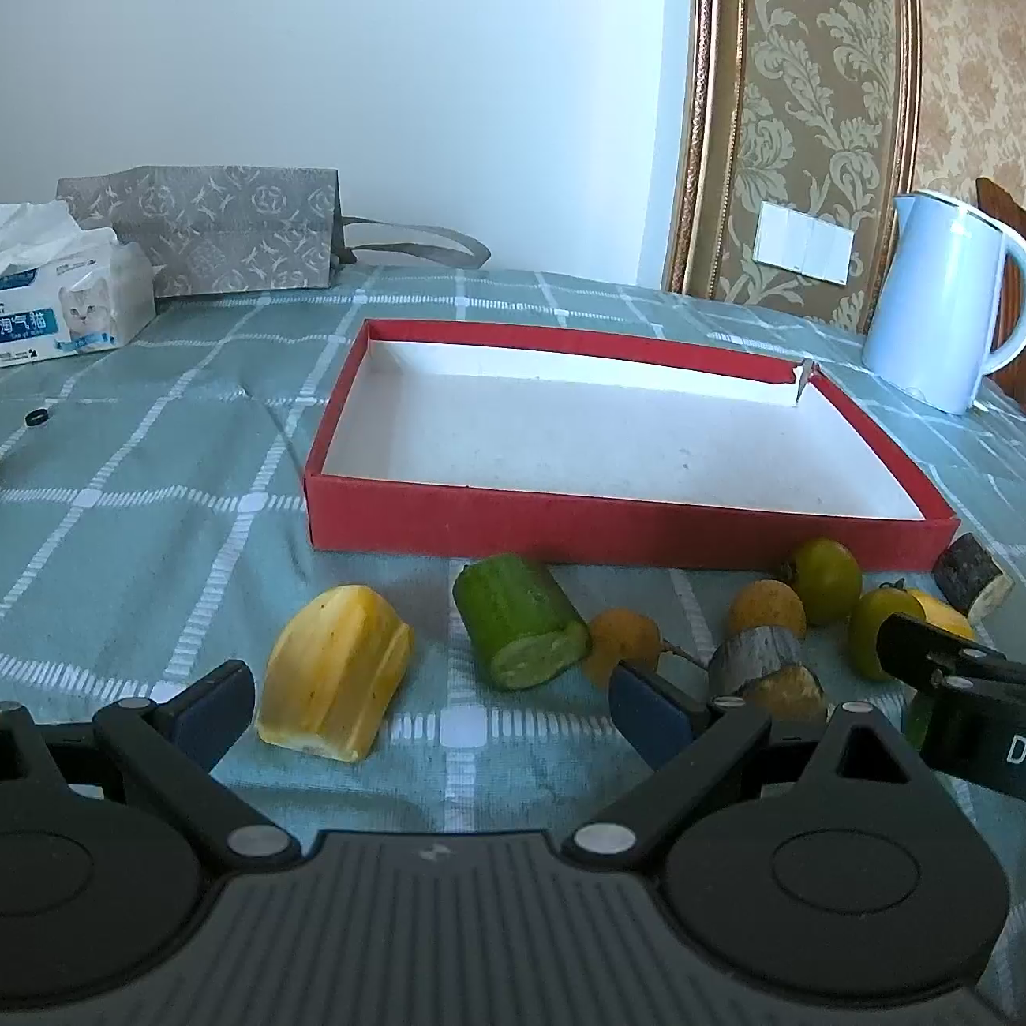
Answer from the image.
the yellow fruit chunk broader than 9 cm
no
Quick one: the tissue pack or the yellow fruit chunk, which is farther out from the camera?
the tissue pack
What's the straight distance from the empty red tray at (628, 537) over to the yellow fruit chunk at (335, 670)? A rough figure will do.
around 12 cm
The paper bag or the empty red tray, farther from camera?
the paper bag
